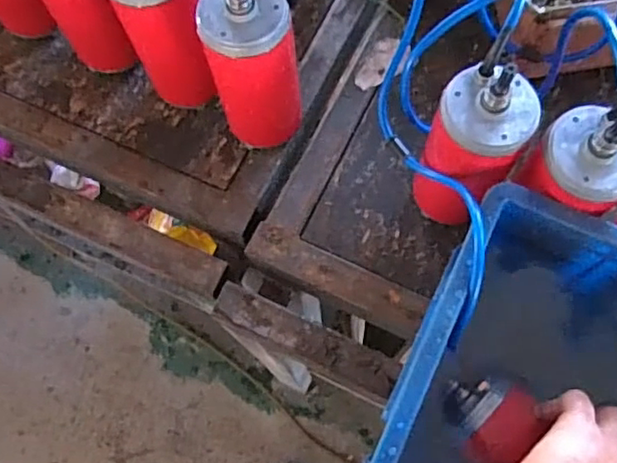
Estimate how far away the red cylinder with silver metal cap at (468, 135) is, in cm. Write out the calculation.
Endpoints: (519, 73), (424, 216)
Actual size ≈ 14.8 cm
Apparent size = √((519 - 424)² + (216 - 73)²) = 172 px
Focal length ≈ 610 px
Depth = focal length · actual size / apparent size = 610 · 14.8 / 172 = 52.5 cm
